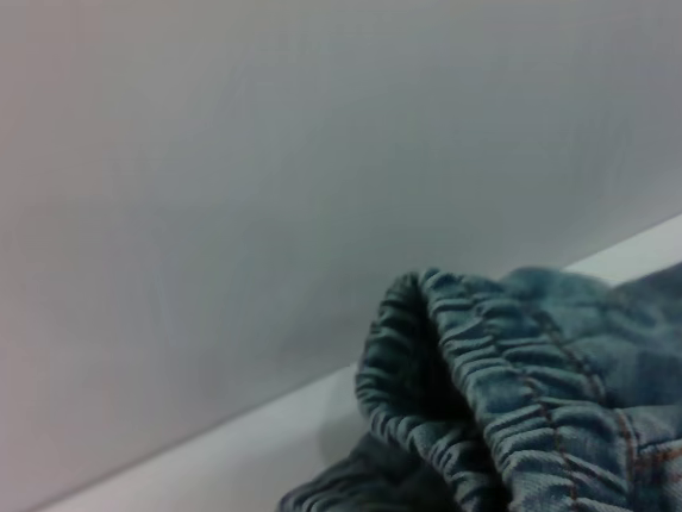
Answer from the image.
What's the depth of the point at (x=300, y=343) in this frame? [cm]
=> approx. 33.4cm
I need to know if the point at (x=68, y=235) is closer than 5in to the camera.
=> no
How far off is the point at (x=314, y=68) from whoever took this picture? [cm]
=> approx. 24.6cm
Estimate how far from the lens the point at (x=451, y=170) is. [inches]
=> approx. 12.3in
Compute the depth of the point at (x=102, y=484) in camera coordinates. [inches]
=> approx. 12.6in
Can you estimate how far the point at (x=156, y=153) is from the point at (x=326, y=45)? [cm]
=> approx. 6.7cm
